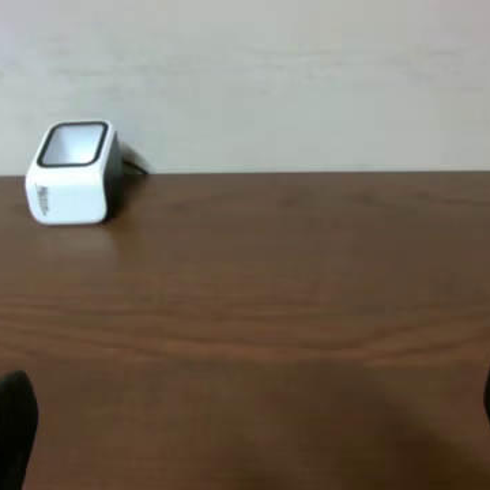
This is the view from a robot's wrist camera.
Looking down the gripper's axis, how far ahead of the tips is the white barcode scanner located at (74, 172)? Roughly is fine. Looks like 15 inches.
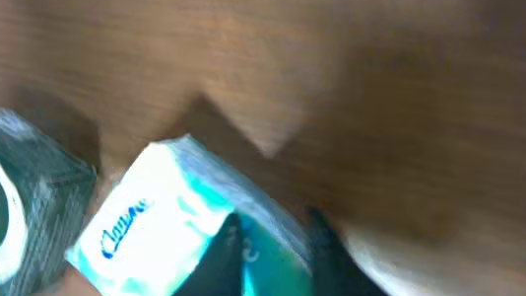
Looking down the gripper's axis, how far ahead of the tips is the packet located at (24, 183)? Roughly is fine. Looks like 1 inch.
